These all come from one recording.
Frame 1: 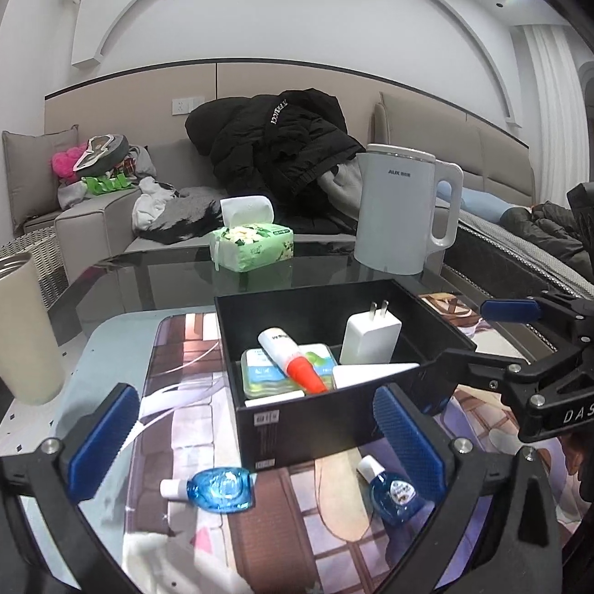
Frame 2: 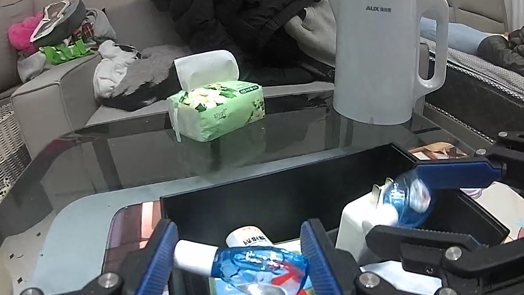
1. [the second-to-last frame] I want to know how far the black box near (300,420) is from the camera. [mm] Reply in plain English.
About 141 mm.
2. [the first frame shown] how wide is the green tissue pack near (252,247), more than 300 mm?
nope
